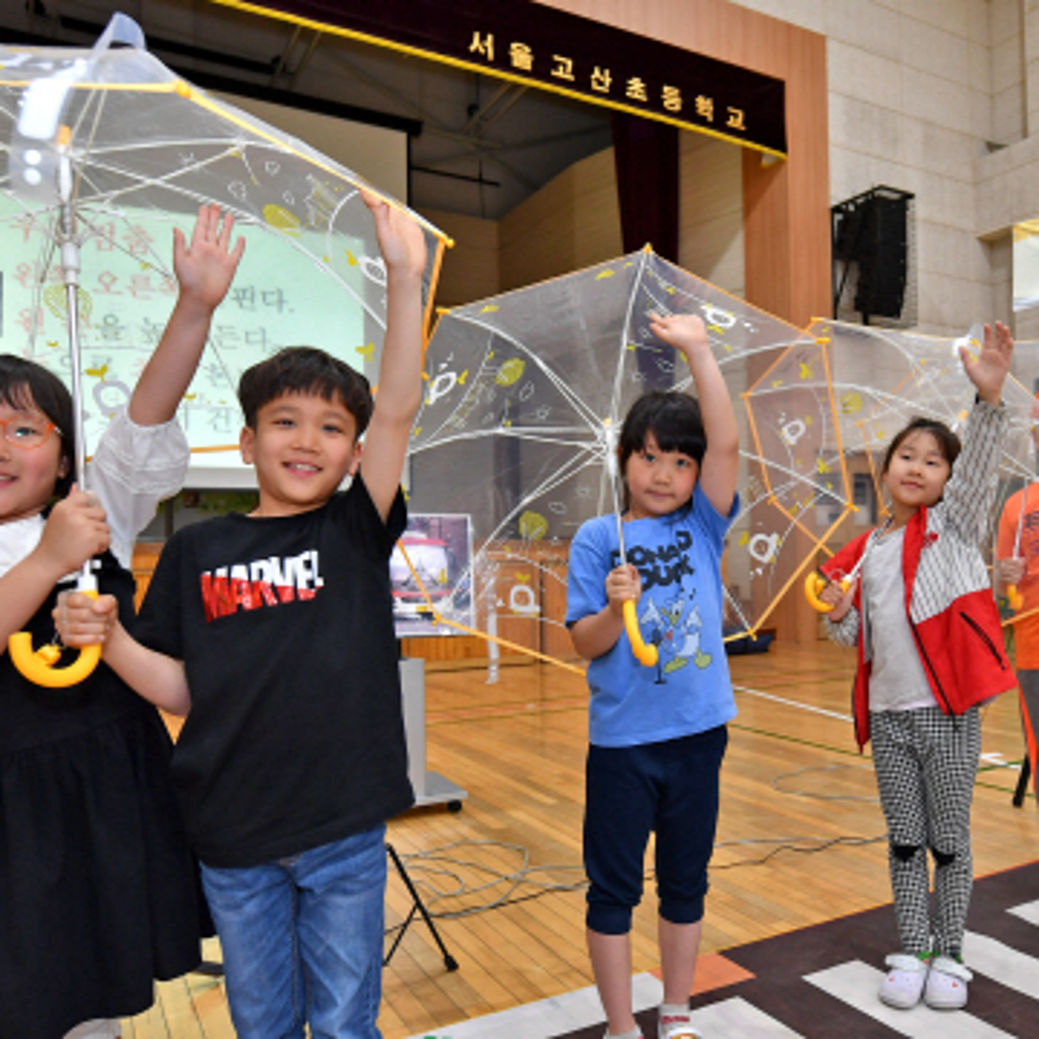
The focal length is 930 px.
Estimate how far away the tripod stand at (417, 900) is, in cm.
214.6
